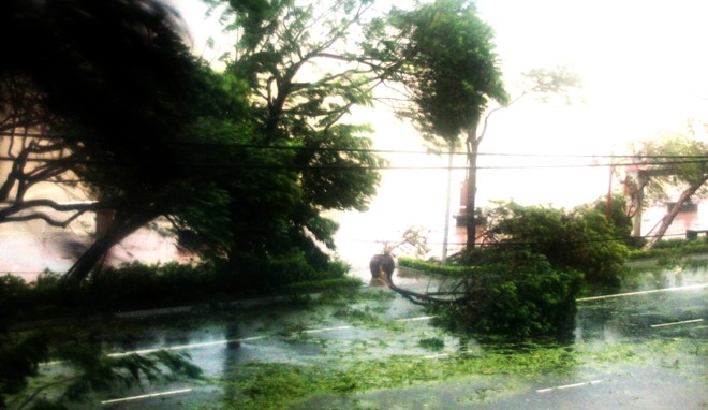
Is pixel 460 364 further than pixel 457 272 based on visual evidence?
No

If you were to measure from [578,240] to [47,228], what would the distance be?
17.9m

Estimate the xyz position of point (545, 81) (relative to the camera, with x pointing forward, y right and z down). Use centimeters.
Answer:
(2145, 530, -343)

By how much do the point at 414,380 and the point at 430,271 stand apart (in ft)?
32.8

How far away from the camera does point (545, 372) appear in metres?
13.3

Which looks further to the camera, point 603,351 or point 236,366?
point 603,351

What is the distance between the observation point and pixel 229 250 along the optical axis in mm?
12008

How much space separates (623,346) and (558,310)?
1.59 metres

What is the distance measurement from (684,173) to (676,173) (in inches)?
11.9

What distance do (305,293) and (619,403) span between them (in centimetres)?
875

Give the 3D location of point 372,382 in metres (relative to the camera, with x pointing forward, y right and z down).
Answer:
(12.22, 0.30, 2.80)

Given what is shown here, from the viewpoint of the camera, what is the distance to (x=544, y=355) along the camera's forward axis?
47.7ft

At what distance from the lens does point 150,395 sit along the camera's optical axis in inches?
426

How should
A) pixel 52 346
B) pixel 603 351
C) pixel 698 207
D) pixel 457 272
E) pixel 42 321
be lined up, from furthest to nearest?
pixel 698 207 → pixel 457 272 → pixel 603 351 → pixel 42 321 → pixel 52 346

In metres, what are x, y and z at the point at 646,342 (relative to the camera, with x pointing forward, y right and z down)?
(16.00, 6.03, 2.84)

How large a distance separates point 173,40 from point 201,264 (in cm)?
1132

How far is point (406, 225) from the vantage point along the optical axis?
22000mm

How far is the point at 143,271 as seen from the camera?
52.3 ft

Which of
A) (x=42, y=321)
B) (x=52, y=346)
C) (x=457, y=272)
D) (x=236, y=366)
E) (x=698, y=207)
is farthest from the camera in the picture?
(x=698, y=207)

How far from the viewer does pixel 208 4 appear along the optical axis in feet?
15.3

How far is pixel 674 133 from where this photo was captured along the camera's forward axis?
2616 cm

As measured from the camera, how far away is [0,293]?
4605mm

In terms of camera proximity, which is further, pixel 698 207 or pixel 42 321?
pixel 698 207
